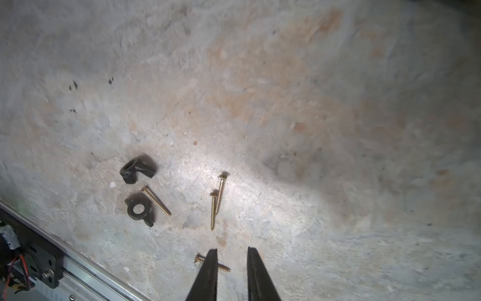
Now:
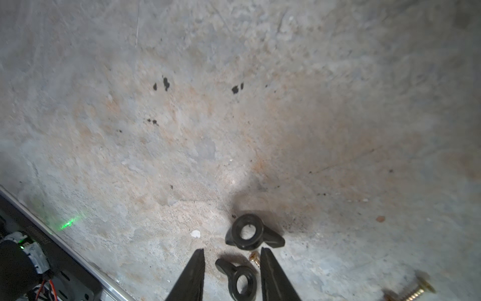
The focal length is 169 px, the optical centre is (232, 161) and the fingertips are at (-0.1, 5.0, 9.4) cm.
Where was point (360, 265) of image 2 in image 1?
[197, 176]
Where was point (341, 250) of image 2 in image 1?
[185, 169]
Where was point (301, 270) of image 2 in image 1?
[172, 191]
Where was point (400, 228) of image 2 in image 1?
[204, 145]
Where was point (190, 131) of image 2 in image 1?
[94, 112]
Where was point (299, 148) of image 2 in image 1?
[148, 109]
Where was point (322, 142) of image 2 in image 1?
[157, 103]
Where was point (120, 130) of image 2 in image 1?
[56, 121]
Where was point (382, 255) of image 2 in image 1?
[203, 166]
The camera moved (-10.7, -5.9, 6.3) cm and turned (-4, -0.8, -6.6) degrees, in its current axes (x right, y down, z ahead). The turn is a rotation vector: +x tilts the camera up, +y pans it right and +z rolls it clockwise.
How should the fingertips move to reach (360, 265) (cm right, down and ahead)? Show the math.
Same point in image 1: (197, 176)
Lens distortion: small
Corrected for the turn = (197, 176) rotated by (4, 0.8, 6.6) degrees = (199, 160)
Shift in x = 199 − 360 = -161 px
Pixels from centre = 199 − 232 = -33 px
Depth = (focal length × move right − pixels from centre × move ahead) / shift = (169 × (-10.7) − (-33) × 6.3) / (-161) = (-1808.3 − (-207.9)) / (-161) = -1600.4 / (-161) = 9.9 cm
Right of the camera ≈ 7.6 cm
Down from the camera ≈ 5.7 cm
From the fingertips = (right, down, depth) − fingertips = (7.6, 5.7, 9.9) − (-0.1, 5.0, 9.4) = (7.7, 0.7, 0.5) cm
Would closing now pinch that exact spot? no
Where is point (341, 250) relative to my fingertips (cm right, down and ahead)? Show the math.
Same point in image 1: (185, 169)
Lens distortion: small
Corrected for the turn = (185, 169) rotated by (4, 0.8, 6.6) degrees = (188, 152)
Shift in x = 188 − 341 = -153 px
Pixels from centre = 188 − 232 = -44 px
Depth = (focal length × move right − pixels from centre × move ahead) / shift = (169 × (-10.7) − (-44) × 6.3) / (-153) = (-1808.3 − (-277.2)) / (-153) = -1531.1 / (-153) = 10.0 cm
Right of the camera ≈ 6.5 cm
Down from the camera ≈ 4.9 cm
From the fingertips = (right, down, depth) − fingertips = (6.5, 4.9, 10.0) − (-0.1, 5.0, 9.4) = (6.6, -0.1, 0.6) cm
Would closing now pinch that exact spot? no
